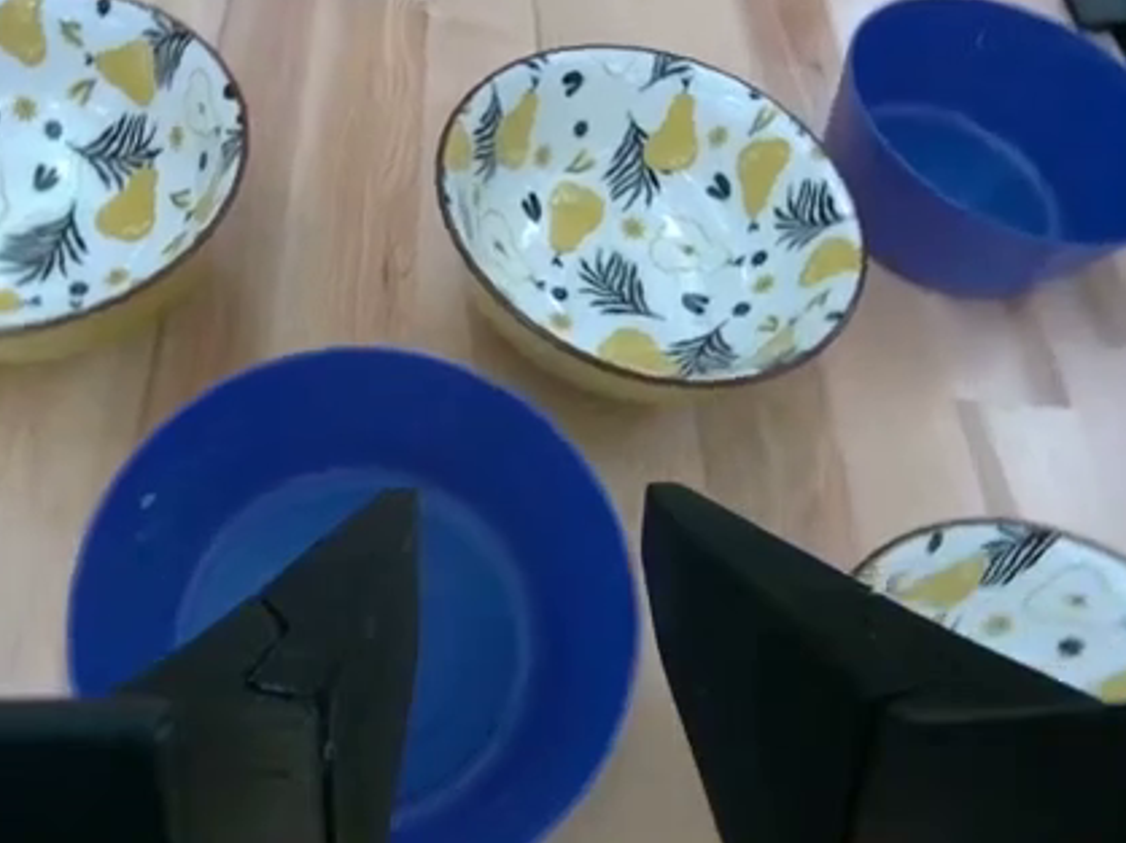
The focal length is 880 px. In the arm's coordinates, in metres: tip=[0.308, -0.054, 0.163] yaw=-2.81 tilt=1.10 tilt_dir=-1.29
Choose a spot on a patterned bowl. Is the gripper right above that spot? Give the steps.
Patterned bowl: at (650, 219)
Going straight down, the gripper lands at: (458, 813)
Gap right in the picture ≈ 0.060 m
Gap up in the picture ≈ 0.174 m
Picture right, in the arm's axes = (cos(yaw), sin(yaw)) = (cos(-2.81), sin(-2.81)) = (-0.946, -0.326)
Picture up, in the arm's axes = (-sin(yaw), cos(yaw)) = (0.326, -0.946)
Move = gap right × picture right + gap up × picture up = 0.060 × (-0.946, -0.326) + 0.174 × (0.326, -0.946) = (0.000, -0.184) m
Goal = tip + move = (0.308, -0.054) + (0.000, -0.184) = (0.308, -0.238) m
Length of the move = √(0.000² + (-0.184)²) = 0.184 m
Lined up (within 0.02 m)? 0.184 ≥ 0.02, so no
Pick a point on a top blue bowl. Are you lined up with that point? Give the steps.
Top blue bowl: at (1008, 152)
Going straight down, the gripper lands at: (458, 813)
Gap right in the picture ≈ 0.217 m
Gap up in the picture ≈ 0.241 m
Picture right, in the arm's axes = (cos(yaw), sin(yaw)) = (cos(-2.81), sin(-2.81)) = (-0.946, -0.326)
Picture up, in the arm's axes = (-sin(yaw), cos(yaw)) = (0.326, -0.946)
Move = gap right × picture right + gap up × picture up = 0.217 × (-0.946, -0.326) + 0.241 × (0.326, -0.946) = (-0.127, -0.299) m
Goal = tip + move = (0.308, -0.054) + (-0.127, -0.299) = (0.181, -0.353) m
Length of the move = √((-0.127)² + (-0.299)²) = 0.325 m
Lined up (within 0.02 m)? 0.325 ≥ 0.02, so no
